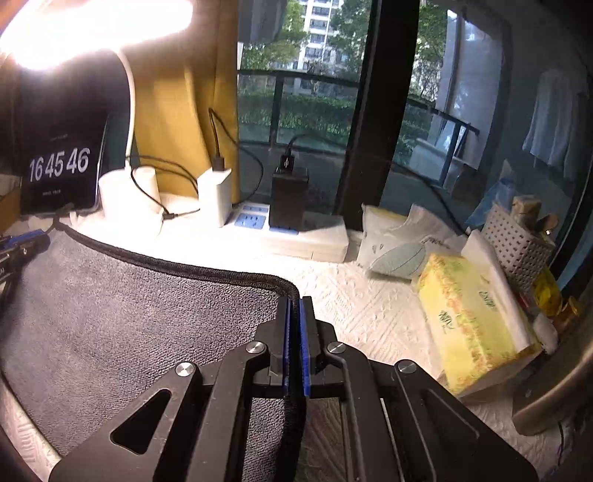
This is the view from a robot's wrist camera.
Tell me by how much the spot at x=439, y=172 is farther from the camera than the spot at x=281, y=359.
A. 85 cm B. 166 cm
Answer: B
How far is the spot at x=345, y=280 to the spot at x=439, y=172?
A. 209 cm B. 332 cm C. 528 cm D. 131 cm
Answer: A
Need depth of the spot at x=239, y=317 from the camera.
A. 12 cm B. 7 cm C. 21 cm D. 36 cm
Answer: A
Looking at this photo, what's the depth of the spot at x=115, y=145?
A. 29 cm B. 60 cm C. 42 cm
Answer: A
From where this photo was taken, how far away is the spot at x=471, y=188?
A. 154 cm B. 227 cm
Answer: A
